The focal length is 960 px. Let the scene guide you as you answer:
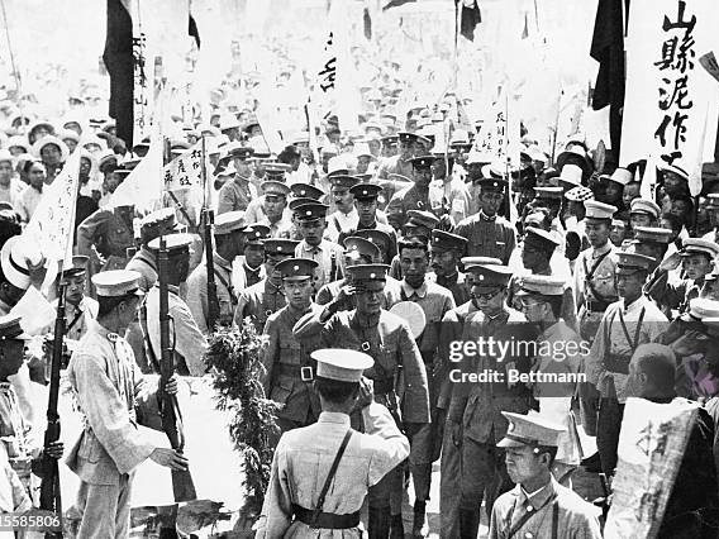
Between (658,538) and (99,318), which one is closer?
(658,538)

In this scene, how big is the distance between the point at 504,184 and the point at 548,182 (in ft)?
11.7

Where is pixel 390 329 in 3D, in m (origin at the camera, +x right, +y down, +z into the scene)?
(0.22, 0.42, 6.76)

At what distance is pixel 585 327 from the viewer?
8.51 m

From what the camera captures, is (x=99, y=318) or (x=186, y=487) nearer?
(x=99, y=318)

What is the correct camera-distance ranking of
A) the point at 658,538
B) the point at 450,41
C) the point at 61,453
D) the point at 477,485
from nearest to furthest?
the point at 658,538
the point at 61,453
the point at 477,485
the point at 450,41

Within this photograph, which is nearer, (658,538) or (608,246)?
(658,538)

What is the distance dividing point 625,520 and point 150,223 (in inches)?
241

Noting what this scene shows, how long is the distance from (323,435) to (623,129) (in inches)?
194

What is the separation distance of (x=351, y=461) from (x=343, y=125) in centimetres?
839

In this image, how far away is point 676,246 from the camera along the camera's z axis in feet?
31.0

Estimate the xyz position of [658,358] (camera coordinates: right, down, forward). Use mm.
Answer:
(1702, 507, 5468)

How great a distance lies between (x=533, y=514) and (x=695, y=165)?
4.84 meters

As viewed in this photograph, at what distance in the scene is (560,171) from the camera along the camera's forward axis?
46.1 ft

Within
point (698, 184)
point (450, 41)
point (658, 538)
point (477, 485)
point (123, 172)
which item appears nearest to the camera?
point (658, 538)

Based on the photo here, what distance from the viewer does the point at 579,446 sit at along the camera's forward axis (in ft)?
20.4

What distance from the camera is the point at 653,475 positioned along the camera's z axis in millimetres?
3758

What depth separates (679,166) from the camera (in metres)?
8.24

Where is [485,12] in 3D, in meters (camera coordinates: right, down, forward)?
(5.82, -11.89, 44.44)

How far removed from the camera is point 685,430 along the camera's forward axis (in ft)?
12.5

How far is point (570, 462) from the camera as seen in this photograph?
6.00 m

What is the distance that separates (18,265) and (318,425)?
3.39 metres

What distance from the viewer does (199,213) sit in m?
11.7
